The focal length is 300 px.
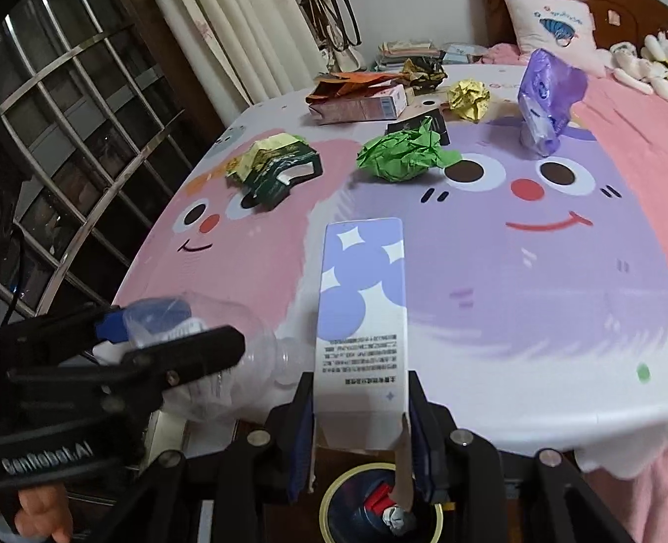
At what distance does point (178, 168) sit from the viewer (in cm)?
76.4

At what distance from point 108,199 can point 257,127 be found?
396 mm

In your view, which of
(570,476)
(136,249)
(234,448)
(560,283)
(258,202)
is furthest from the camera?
(136,249)

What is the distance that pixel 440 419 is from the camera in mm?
81

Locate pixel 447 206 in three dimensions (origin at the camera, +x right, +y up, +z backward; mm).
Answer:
(98, 59, -250)

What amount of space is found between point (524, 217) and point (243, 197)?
324 millimetres

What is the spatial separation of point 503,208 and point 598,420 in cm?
18.6

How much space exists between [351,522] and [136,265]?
70.2cm

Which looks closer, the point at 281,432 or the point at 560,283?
the point at 281,432

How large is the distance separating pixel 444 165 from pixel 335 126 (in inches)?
9.15

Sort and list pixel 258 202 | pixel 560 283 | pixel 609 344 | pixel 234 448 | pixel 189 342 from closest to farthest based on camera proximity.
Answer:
pixel 234 448 < pixel 189 342 < pixel 609 344 < pixel 560 283 < pixel 258 202

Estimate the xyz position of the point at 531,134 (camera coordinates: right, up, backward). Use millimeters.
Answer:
(192, 144, -233)

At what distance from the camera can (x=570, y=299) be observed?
0.162 m

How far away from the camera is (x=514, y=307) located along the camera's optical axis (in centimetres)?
17.7

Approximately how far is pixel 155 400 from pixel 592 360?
230 mm

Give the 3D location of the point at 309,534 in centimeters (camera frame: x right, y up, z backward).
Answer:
(-9.0, -73.1, -61.2)

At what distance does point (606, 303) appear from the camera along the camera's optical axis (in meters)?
0.149

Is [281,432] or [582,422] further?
[582,422]

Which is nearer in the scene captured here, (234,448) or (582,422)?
(234,448)

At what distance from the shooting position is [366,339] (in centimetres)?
10.5

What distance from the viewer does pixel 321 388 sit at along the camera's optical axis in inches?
3.98

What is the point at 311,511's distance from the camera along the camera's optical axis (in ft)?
2.151

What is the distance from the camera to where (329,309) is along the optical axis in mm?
116
